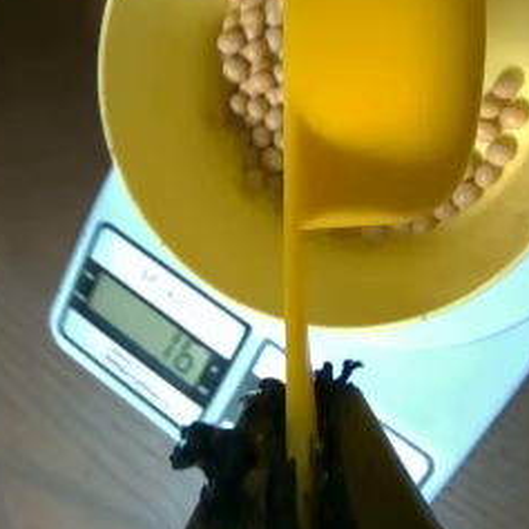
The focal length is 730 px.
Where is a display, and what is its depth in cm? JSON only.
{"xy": [114, 302], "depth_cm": 26.8}
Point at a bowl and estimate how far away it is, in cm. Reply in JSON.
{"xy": [391, 280], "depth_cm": 18.3}
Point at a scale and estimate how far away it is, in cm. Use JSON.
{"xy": [179, 347], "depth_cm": 26.0}
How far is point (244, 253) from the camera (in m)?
0.19
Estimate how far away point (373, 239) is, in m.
0.20
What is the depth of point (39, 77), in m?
0.29
